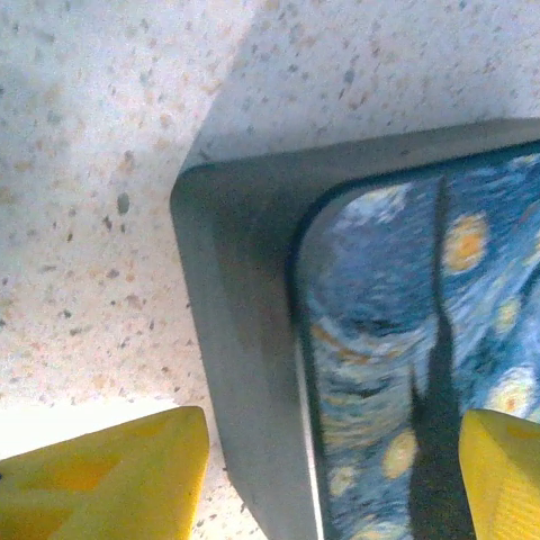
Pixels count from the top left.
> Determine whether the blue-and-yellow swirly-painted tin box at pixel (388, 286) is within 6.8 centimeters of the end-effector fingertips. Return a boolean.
True
